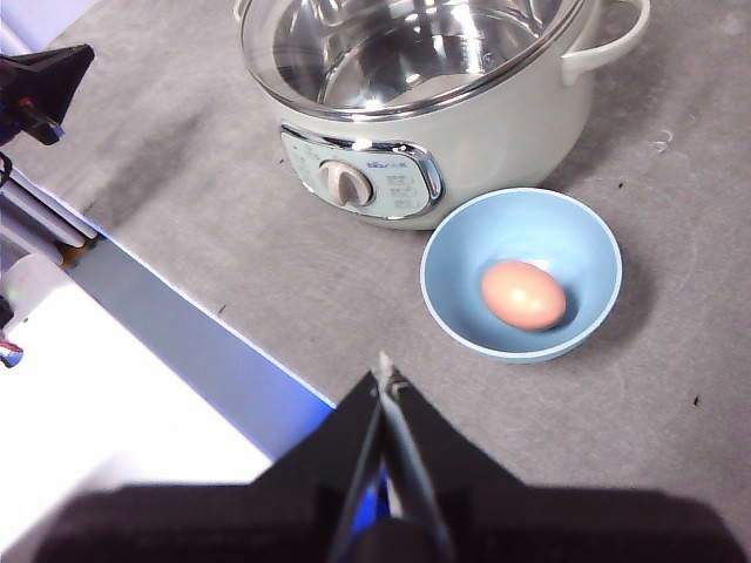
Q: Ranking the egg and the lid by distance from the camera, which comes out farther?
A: The lid.
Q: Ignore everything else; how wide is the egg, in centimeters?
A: 5.6 centimetres.
